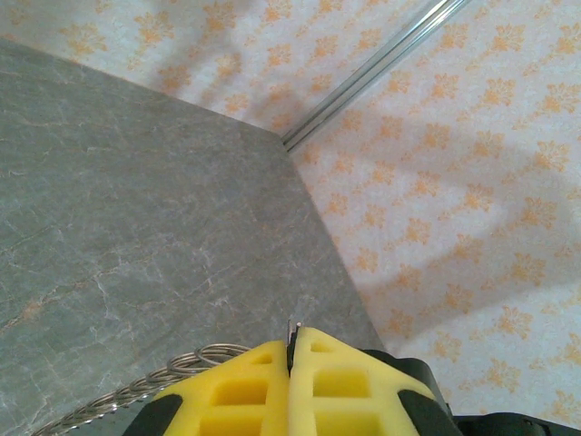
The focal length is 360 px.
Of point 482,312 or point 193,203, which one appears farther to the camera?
point 482,312

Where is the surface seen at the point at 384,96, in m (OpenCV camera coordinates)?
(0.208, -0.258, 0.753)

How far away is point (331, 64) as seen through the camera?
0.72 meters

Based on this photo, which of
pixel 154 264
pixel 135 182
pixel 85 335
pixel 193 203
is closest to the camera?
pixel 85 335

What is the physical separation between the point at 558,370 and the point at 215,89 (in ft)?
2.43

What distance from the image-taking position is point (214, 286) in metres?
0.46

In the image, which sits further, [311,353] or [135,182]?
[135,182]

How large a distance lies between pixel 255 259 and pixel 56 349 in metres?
0.29

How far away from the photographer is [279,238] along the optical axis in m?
0.62

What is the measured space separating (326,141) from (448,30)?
32.3 cm

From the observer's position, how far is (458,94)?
0.67 m

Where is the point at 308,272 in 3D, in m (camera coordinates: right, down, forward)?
(0.039, 0.095, 0.631)

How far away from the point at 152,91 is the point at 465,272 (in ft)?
2.07

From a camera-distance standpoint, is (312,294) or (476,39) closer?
(312,294)

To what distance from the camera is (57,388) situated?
281 millimetres

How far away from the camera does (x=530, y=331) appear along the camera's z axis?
1.923 feet

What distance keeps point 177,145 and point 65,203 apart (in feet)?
0.71

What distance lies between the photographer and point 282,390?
6.6 cm

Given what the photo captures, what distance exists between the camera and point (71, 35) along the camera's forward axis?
461 millimetres

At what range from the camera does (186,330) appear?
1.289 ft

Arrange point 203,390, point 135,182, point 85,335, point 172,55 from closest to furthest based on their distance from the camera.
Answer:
point 203,390 < point 85,335 < point 135,182 < point 172,55

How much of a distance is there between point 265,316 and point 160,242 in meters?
0.17

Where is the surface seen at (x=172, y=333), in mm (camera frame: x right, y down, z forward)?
(-121, 123, 380)
